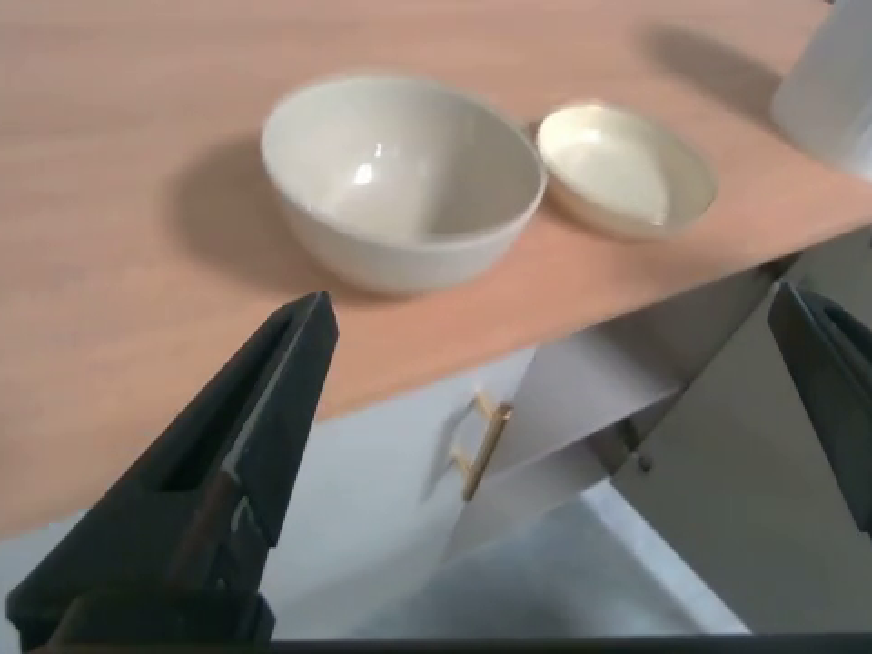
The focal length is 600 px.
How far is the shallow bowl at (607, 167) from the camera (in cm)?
39.1
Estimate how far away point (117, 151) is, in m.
0.287
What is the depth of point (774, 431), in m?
0.619
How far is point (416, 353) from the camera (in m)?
0.256
